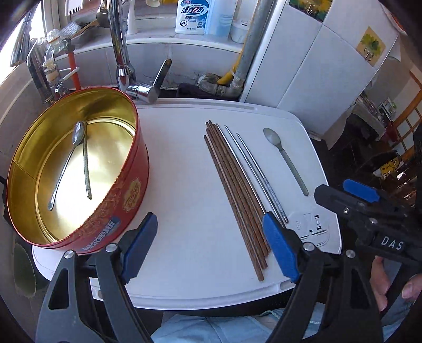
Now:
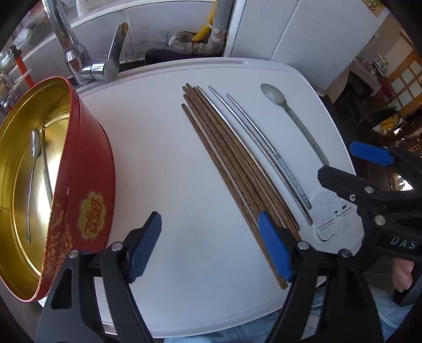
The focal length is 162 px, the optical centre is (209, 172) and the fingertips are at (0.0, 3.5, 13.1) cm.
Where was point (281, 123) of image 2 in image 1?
[273, 160]
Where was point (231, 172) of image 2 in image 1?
[231, 188]
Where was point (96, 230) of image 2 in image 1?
[131, 205]
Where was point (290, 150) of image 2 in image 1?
[278, 179]
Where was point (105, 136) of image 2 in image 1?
[145, 146]
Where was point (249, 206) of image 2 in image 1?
[241, 212]
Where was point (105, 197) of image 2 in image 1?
[141, 186]
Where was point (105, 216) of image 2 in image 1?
[137, 200]
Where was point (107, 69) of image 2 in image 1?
[150, 94]
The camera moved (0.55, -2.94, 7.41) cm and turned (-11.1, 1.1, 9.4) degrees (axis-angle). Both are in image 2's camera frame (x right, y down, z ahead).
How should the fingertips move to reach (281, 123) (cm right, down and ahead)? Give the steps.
Match in image 1: (273, 160)
Lens distortion: too large to triangulate
Depth by eye ≈ 20.2 cm
Right of the camera ≈ 10.0 cm
Down from the camera ≈ -6.8 cm
From the fingertips = (right, down, depth) - fingertips = (10.0, -6.8, 20.2) - (0.0, 3.5, 13.1) = (10.0, -10.3, 7.1) cm
Between the fingers? no
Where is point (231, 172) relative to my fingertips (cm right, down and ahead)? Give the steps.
Match in image 1: (231, 188)
Lens distortion: small
Without the rotation = (231, 188) rotated by (11.1, -1.1, -9.4) degrees = (228, 153)
Parallax in y = 153 - 172 = -19 px
Pixels from centre = 153 - 172 = -19 px
Depth = (focal length × move down - pixels from centre × move ahead) / parallax = (162 × (-2.94) - (-19) × 7.41) / (-19) = (-476.28 - (-140.79)) / (-19) = -335.49 / (-19) = 17.7 cm
Right of the camera = (x - centre x) × depth / focal length = (231 - 209) × 17.7 / 162 = 2.4 cm
Down from the camera = (y - centre y) × depth / focal length = (172 - 172) × 17.7 / 162 = 0.0 cm
From the fingertips = (right, down, depth) - fingertips = (2.4, 0.0, 17.7) - (0.0, 3.5, 13.1) = (2.4, -3.5, 4.6) cm
Between the fingers? no
